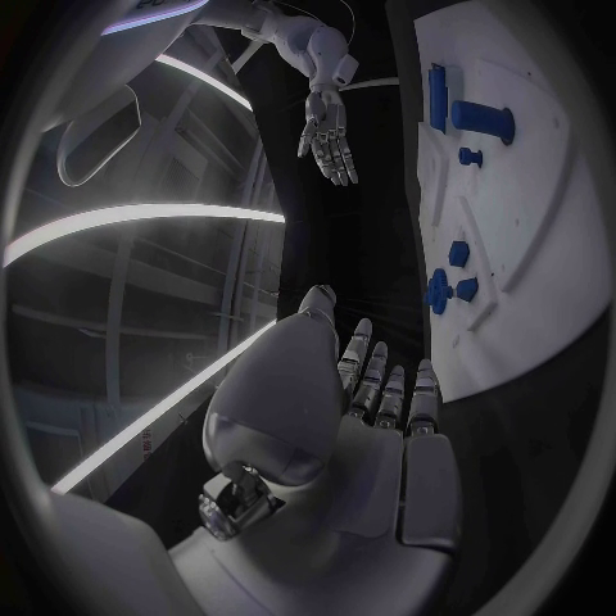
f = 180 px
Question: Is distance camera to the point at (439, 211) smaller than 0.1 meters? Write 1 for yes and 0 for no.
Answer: 0

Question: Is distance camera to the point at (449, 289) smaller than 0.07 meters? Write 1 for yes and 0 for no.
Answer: 0

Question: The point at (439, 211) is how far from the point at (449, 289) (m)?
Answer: ~0.121 meters.

